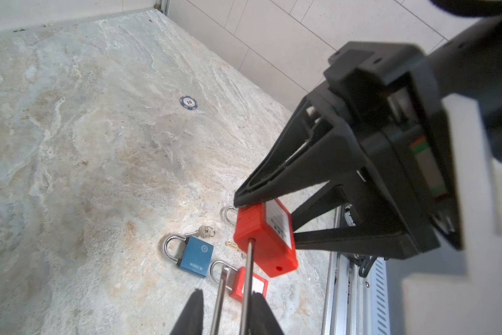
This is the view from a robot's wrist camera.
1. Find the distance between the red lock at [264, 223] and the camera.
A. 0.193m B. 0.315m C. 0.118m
C
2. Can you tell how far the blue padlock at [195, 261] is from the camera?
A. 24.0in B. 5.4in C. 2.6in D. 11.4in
D
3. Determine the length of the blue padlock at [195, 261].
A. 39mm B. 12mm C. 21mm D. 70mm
D
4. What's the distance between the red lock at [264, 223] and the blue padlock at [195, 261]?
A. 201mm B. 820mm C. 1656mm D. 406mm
A
